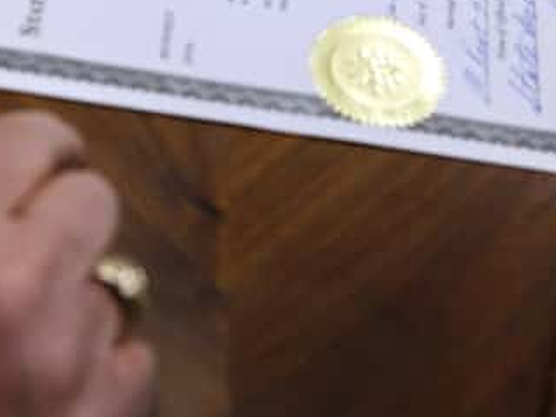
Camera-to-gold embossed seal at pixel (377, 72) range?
About 687 millimeters from the camera.

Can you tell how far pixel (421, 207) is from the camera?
It's roughly 671 millimeters from the lens.

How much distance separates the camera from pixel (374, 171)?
Looks like 675 millimeters.

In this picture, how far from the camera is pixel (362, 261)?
660 millimeters or so.

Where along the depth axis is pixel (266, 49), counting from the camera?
Roughly 687 millimeters from the viewpoint.

